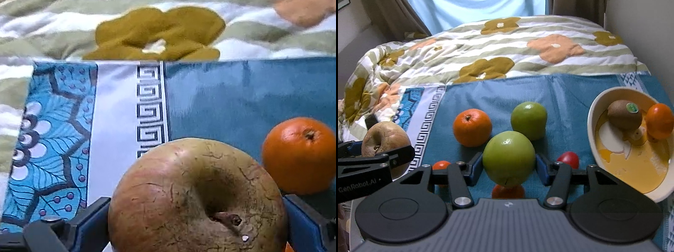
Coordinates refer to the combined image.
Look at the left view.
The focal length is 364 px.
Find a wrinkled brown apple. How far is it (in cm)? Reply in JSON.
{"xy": [197, 221], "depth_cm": 11.5}
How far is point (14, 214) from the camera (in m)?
0.232
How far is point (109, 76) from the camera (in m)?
0.330
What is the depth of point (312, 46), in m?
0.695
